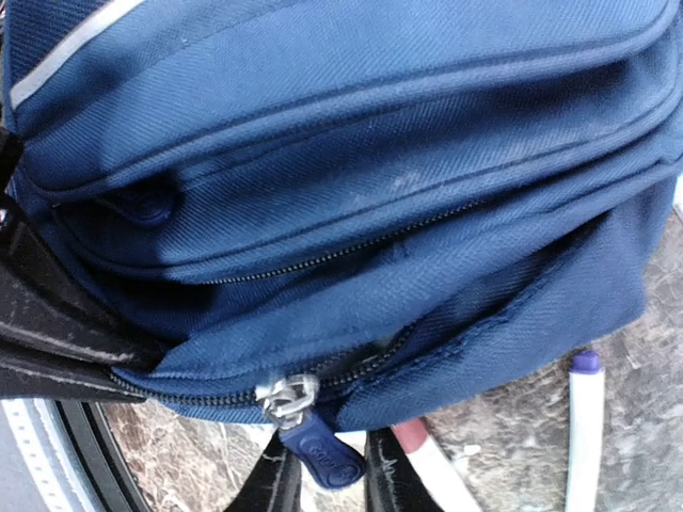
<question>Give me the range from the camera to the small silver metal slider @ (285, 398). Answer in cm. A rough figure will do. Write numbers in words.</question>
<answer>seven centimetres</answer>
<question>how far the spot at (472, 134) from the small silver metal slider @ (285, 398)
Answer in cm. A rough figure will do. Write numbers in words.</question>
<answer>seven centimetres</answer>
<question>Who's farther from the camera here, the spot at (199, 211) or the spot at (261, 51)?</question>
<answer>the spot at (199, 211)</answer>
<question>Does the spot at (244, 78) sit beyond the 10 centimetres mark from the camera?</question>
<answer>no</answer>
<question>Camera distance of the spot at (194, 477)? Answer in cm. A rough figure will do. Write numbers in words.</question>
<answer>fifteen centimetres</answer>
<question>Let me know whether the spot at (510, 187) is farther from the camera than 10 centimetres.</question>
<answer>no</answer>
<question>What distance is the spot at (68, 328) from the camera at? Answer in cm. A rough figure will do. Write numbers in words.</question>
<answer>seven centimetres</answer>
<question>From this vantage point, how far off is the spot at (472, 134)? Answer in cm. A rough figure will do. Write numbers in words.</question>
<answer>seven centimetres</answer>
